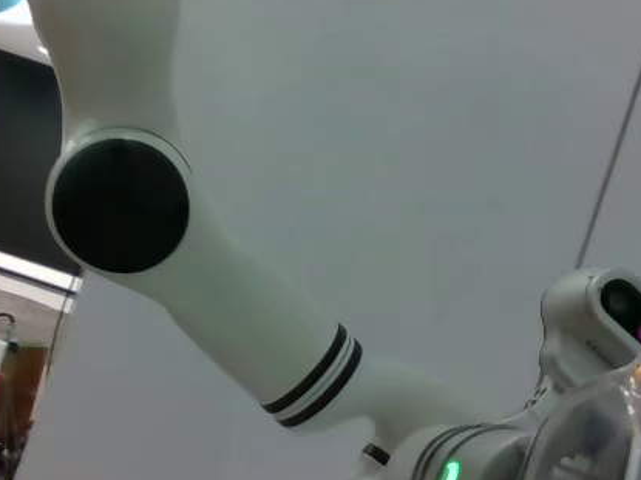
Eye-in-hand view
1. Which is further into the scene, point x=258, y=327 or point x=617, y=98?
point x=617, y=98
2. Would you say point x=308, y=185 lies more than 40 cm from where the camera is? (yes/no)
yes
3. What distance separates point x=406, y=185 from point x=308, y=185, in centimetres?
roughly 8.1 cm
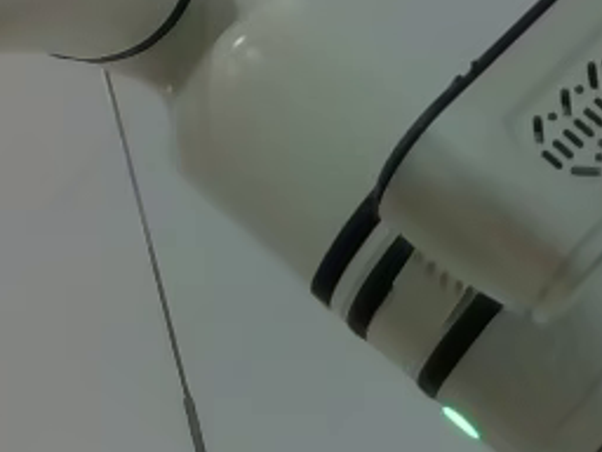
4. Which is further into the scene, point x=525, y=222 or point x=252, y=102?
point x=252, y=102
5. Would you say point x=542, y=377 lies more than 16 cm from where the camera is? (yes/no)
yes
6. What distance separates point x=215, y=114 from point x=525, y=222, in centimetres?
roughly 9.6 cm
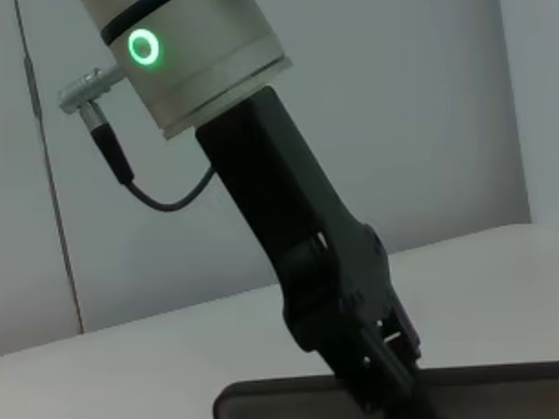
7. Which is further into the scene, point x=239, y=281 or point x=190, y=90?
point x=239, y=281
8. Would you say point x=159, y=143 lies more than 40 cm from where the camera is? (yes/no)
yes
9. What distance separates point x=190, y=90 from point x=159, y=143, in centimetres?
roughly 42.0 cm
